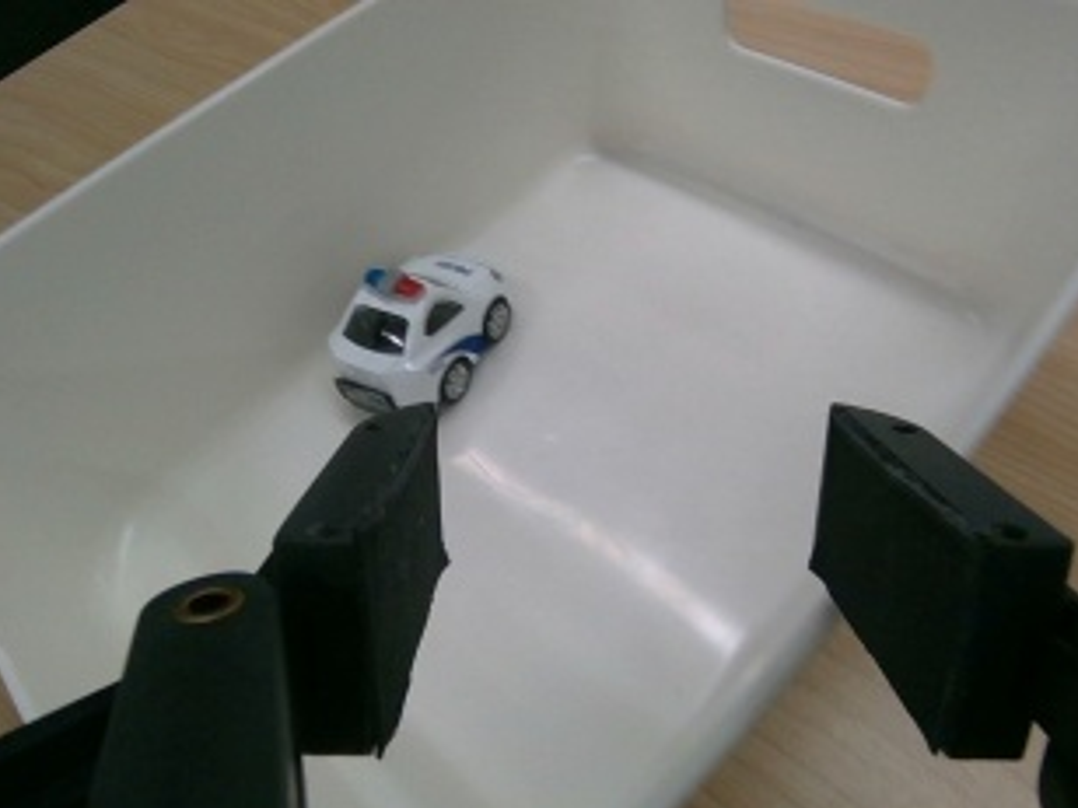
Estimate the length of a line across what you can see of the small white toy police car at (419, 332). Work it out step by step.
Actual size: about 5.9 cm
Endpoints: (329, 341), (510, 323)
Size in the image = sqrt((510 - 329)^2 + (341 - 323)^2) = 182 px
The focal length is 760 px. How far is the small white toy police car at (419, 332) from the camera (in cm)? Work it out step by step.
Distance from the camera = focal length * actual size / size in the image = 760 * 5.9 / 182 = 24.6 cm
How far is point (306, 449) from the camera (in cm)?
25.1
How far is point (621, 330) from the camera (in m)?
0.258
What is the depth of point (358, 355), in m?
0.232
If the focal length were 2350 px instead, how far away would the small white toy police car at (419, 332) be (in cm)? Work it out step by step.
Distance from the camera = focal length * actual size / size in the image = 2350 * 5.9 / 182 = 76.2 cm
